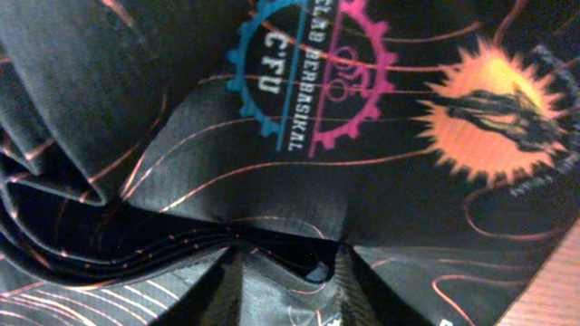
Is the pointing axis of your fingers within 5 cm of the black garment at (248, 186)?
Yes

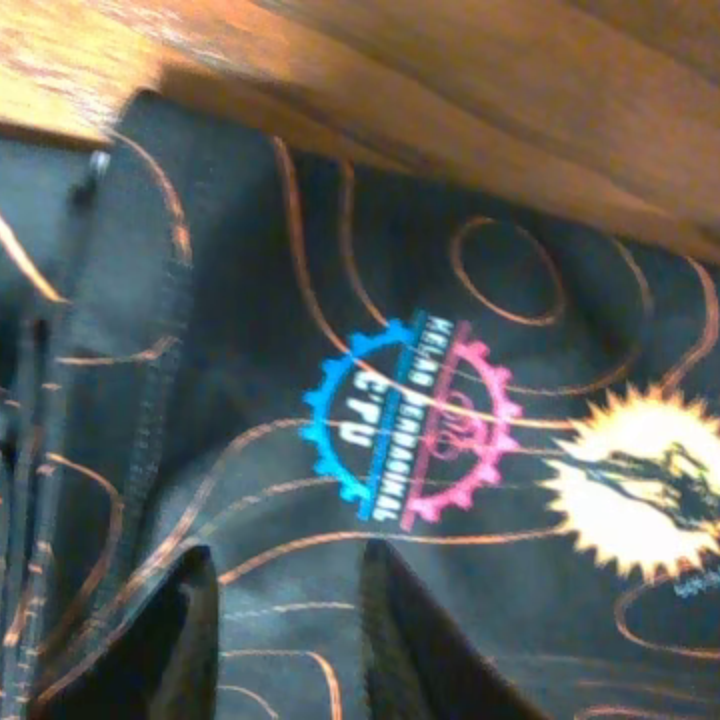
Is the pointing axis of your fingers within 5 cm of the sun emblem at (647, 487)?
No

